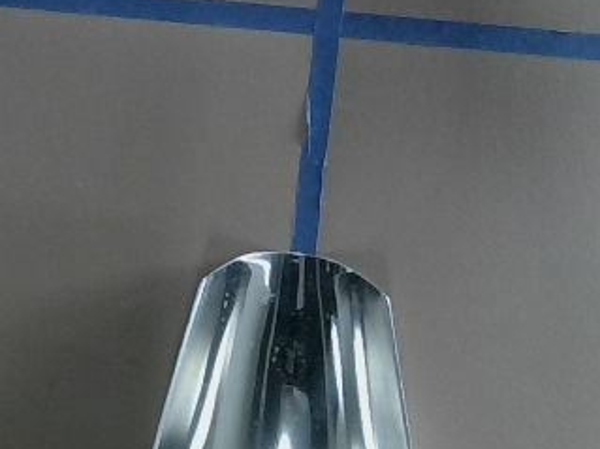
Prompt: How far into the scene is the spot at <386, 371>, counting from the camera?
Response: Roughly 32.1 centimetres.

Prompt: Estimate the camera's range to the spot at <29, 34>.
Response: Roughly 33.6 centimetres.

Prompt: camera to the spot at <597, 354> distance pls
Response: Roughly 33.9 centimetres.

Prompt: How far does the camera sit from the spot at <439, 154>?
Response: Roughly 33.9 centimetres.

